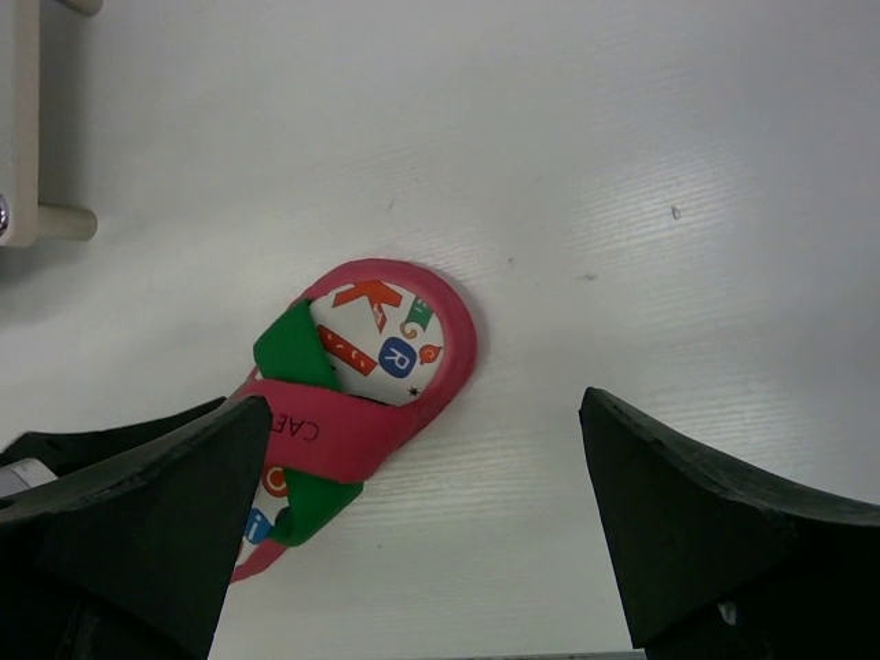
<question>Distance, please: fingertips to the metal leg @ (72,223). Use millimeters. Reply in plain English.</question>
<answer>I estimate 359 mm.</answer>
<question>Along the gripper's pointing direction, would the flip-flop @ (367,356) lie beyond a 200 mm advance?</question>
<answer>nope</answer>
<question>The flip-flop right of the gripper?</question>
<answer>nope</answer>
